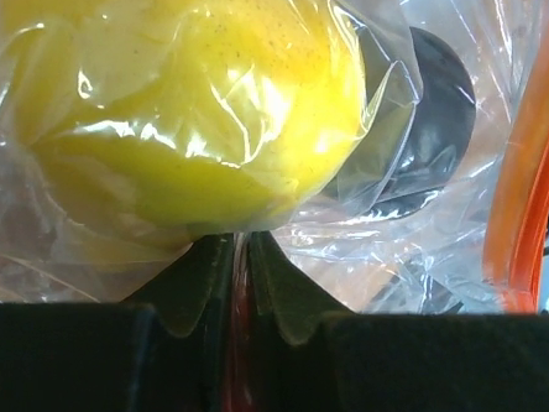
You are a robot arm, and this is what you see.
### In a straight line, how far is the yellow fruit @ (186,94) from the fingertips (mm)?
70 mm.

